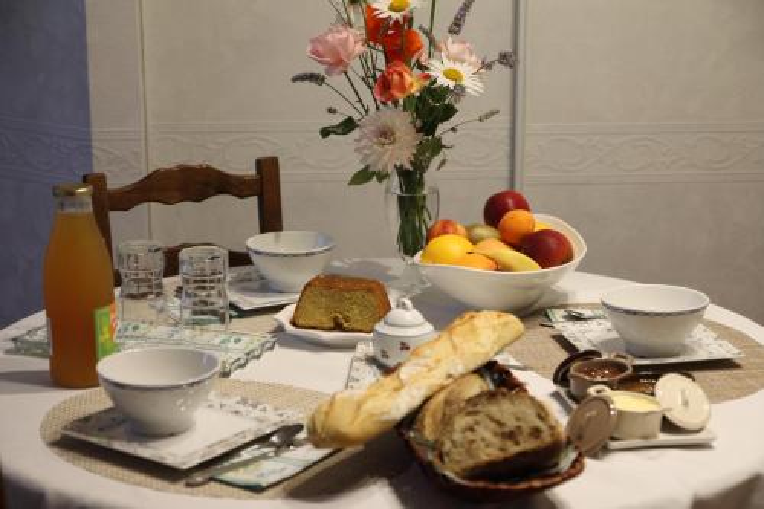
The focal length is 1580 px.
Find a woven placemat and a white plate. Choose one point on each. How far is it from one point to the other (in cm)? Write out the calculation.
Woven placemat: at (174, 480), depth ≈ 175.2 cm
White plate: at (193, 442), depth ≈ 181.3 cm
Difference across the image ≈ 3.7 cm
Depth difference = 181.3 - 175.2 = 6.1 cm
Total distance = sqrt(difference across the image^2 + depth difference^2) = sqrt(3.7^2 + 6.1^2) = 7.1 cm
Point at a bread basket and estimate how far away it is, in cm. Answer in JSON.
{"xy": [486, 485], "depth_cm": 162.1}
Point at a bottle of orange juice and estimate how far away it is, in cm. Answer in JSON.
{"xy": [78, 289], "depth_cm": 200.1}
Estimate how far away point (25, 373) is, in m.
2.099
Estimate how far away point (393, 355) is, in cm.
208.0
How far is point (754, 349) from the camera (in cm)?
221.7
